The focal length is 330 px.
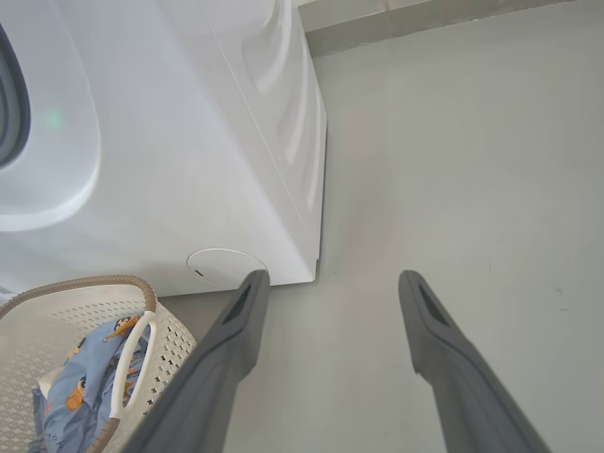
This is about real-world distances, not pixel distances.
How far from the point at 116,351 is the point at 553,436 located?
1.625ft

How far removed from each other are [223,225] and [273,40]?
0.741ft

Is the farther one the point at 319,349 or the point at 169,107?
the point at 319,349

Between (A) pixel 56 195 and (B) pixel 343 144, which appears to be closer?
(A) pixel 56 195

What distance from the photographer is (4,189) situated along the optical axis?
37.5 centimetres

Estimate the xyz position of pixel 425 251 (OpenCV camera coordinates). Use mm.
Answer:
(178, 36, 456)

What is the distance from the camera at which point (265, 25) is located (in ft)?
1.179

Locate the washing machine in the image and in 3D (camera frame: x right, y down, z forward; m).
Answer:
(177, 153), at (-0.110, -0.065, 0.295)

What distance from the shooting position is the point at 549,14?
0.686m

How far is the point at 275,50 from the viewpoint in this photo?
387 millimetres

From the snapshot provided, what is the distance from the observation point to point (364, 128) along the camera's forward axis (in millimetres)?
653

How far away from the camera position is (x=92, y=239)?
0.410 m

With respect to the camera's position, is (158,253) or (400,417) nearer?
(400,417)

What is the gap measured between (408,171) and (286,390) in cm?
39.1

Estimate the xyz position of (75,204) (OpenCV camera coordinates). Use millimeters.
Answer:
(-248, -24, 367)

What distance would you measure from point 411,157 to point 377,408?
403 mm

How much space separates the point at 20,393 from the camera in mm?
462

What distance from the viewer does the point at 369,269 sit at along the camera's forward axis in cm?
46.9

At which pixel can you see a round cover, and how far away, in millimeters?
[227, 266], 448 millimeters
